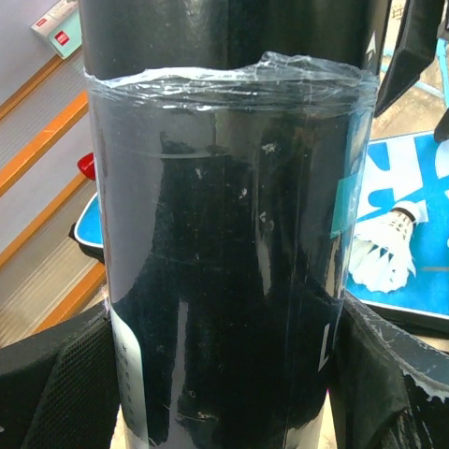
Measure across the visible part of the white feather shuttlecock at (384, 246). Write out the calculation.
Physical span ≈ 7.1 cm
Edge pixels: (378, 290), (390, 211)
Span in the image = √((390 - 378)² + (290 - 211)²) = 80 px
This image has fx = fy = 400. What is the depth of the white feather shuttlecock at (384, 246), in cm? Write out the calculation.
Distance = focal length · physical span / span in the image = 400 · 7.1 / 80 = 35.5 cm
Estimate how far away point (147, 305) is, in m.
0.09
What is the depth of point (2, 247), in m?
0.56
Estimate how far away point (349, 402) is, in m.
0.11
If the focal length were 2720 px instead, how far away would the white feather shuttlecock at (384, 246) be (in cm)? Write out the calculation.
Distance = focal length · physical span / span in the image = 2720 · 7.1 / 80 = 241.4 cm
